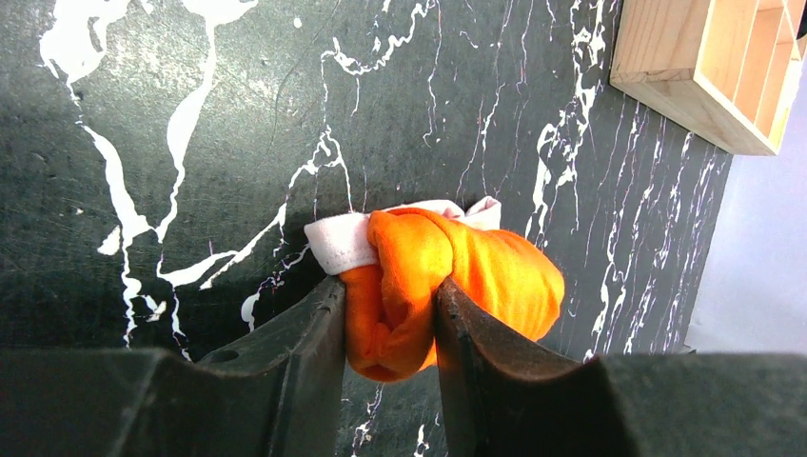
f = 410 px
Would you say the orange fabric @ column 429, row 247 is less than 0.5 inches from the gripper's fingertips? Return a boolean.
False
